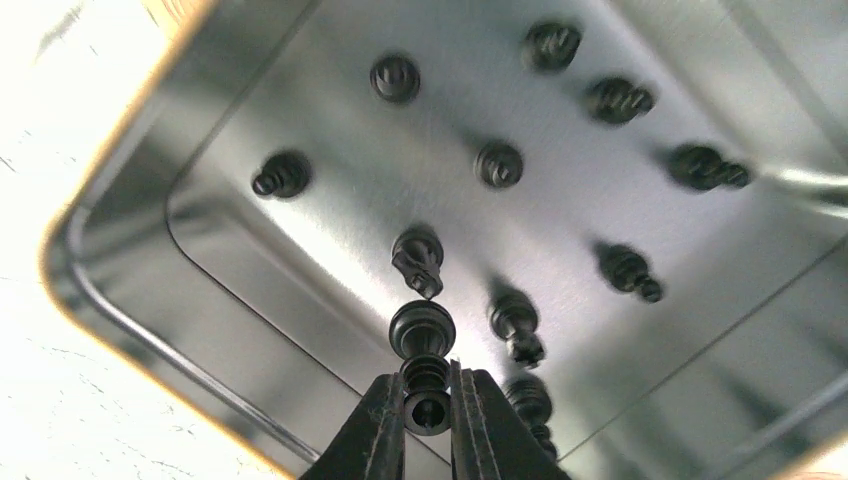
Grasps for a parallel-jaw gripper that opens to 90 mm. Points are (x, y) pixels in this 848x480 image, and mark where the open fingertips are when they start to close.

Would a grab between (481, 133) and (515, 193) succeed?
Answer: Yes

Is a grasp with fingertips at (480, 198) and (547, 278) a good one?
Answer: No

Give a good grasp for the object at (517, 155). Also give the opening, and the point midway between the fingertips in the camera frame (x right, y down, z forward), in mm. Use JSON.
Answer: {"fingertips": [[466, 124], [528, 199]], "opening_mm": 32, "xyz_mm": [23, -26, 137]}

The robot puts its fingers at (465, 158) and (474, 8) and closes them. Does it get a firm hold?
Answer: No

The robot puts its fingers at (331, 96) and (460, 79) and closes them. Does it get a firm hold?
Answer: Yes

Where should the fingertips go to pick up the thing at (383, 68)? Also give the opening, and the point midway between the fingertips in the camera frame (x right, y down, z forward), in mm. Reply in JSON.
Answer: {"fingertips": [[392, 22], [395, 139]], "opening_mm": 34, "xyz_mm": [-10, -50, 132]}

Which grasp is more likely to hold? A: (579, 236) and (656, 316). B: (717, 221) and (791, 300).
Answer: A

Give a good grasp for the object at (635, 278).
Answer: [[575, 306], [681, 235]]

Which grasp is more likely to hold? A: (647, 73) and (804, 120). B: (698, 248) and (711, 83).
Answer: B

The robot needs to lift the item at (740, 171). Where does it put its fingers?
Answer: [[670, 256], [732, 69]]

